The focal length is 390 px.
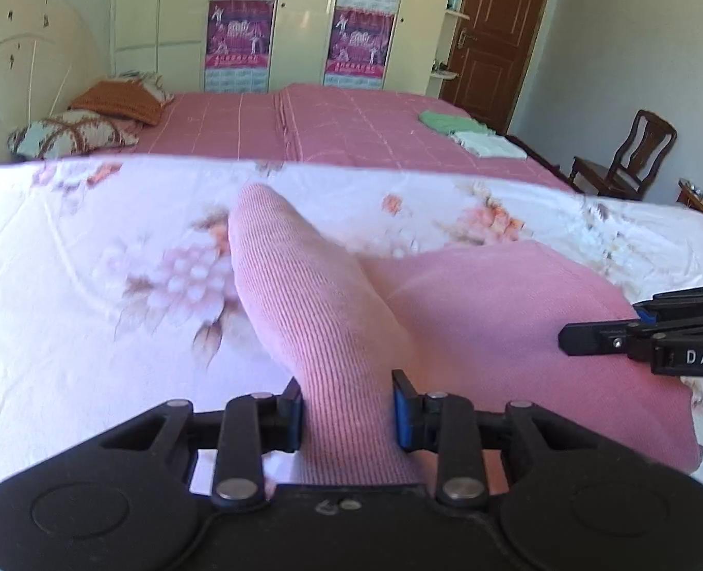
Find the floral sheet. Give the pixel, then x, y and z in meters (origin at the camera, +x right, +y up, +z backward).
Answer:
[78, 247], at (-0.228, 0.032, -0.262)

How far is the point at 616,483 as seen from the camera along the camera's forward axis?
0.052 metres

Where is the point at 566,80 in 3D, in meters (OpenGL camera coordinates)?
(1.759, 1.683, -2.457)

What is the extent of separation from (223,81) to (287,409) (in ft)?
7.668

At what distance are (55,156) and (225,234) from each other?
882 mm

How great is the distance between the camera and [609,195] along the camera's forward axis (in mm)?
1982

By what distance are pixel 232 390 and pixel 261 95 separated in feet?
5.633

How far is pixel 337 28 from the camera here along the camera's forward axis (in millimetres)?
1911

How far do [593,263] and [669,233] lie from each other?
0.334 m

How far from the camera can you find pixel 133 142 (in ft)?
3.468

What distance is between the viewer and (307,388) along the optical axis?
0.123 m

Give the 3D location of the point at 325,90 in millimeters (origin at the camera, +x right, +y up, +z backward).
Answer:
(-120, 906, -1625)

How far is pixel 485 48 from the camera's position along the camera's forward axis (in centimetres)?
256.6

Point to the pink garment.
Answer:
[489,310]

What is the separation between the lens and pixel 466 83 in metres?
2.753

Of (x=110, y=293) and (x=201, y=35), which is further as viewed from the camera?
(x=201, y=35)

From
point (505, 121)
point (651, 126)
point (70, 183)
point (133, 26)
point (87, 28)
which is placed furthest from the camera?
point (505, 121)

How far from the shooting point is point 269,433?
101 mm

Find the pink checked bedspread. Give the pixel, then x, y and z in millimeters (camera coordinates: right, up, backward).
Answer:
(350,130), at (-2, 526, -1232)
